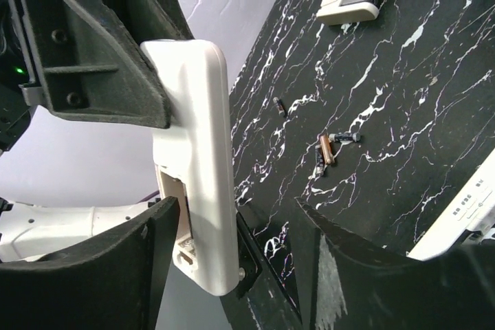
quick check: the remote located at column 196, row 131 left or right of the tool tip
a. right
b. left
b
